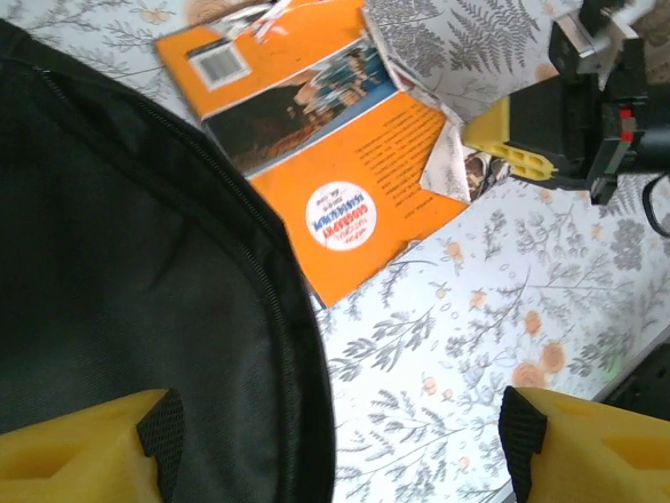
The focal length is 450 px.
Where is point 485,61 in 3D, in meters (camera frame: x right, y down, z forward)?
(0.155, -0.196, 0.454)

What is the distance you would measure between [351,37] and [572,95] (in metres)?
0.163

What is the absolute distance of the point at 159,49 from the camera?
30.9cm

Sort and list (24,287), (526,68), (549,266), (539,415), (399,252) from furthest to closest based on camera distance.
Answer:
(526,68) > (549,266) > (399,252) > (24,287) > (539,415)

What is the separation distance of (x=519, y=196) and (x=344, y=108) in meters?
0.212

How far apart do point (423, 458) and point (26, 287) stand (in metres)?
0.289

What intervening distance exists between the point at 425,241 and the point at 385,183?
8.4cm

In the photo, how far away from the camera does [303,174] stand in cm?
31.5

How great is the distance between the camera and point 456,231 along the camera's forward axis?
39.6cm

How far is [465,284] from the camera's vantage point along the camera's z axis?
38.9cm

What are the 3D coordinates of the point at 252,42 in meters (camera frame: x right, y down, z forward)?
(-0.061, -0.153, 0.324)

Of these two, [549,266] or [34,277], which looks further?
[549,266]

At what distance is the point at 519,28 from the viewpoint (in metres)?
0.488

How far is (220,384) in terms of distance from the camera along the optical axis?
225mm

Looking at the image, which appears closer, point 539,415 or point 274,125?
point 539,415

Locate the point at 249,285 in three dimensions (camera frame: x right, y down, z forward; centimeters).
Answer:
(-4.5, 1.8, 23.6)

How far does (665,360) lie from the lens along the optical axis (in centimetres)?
46.7

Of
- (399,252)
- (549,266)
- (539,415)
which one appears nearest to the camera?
(539,415)

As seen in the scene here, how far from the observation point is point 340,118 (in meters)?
0.327

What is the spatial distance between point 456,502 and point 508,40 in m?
0.452

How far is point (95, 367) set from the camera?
20.2 cm

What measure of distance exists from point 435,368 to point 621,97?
0.746ft
